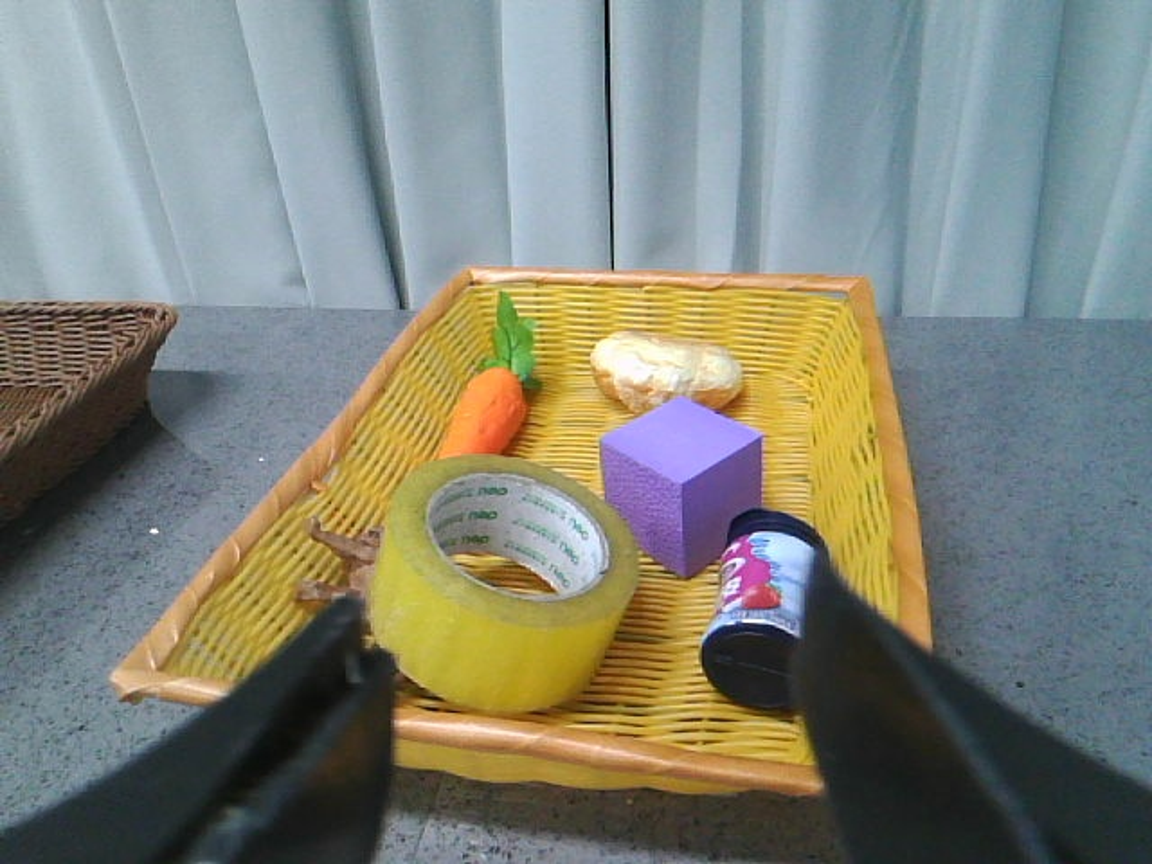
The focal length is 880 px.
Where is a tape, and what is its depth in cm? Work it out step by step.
Location: (497, 648)
Edge pixels: (384, 546), (616, 624)
Size in the image = sqrt((616 - 384)^2 + (624 - 546)^2) = 245 px
Real size: about 9.8 cm
Depth = focal length * real size / size in the image = 880 * 9.8 / 245 = 35.2 cm
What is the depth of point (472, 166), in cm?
74.0
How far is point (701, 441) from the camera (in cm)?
44.7
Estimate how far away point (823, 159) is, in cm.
67.7
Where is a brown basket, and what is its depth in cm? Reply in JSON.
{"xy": [85, 396], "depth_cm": 54.3}
